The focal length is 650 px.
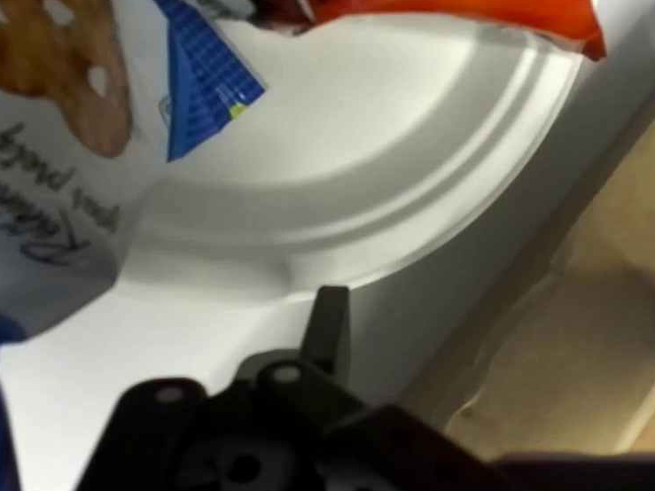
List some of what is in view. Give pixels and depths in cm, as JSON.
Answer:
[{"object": "white plate", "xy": [358, 128], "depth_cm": 19.6}]

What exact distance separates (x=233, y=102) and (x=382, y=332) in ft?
0.281

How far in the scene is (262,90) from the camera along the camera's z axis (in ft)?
0.603

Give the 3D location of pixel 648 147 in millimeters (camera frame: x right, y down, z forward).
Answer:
(92, -28, 179)

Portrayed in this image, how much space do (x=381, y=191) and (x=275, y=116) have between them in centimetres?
3.7

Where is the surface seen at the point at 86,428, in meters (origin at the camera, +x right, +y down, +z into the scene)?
(-0.063, 0.048, 0.179)

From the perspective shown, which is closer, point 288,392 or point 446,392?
point 288,392

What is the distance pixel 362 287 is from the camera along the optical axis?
8.09 inches

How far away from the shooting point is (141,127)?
0.140 m

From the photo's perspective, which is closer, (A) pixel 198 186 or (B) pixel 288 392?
(B) pixel 288 392

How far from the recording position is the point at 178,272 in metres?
0.169

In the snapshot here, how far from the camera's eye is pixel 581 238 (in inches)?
6.77

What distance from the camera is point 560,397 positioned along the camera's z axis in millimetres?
157

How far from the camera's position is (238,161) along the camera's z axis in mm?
184

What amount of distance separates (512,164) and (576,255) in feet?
0.131

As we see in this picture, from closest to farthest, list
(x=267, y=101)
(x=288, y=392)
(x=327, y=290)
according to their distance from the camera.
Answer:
1. (x=288, y=392)
2. (x=327, y=290)
3. (x=267, y=101)

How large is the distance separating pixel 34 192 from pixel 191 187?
0.075 metres

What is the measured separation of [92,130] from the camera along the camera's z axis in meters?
0.121
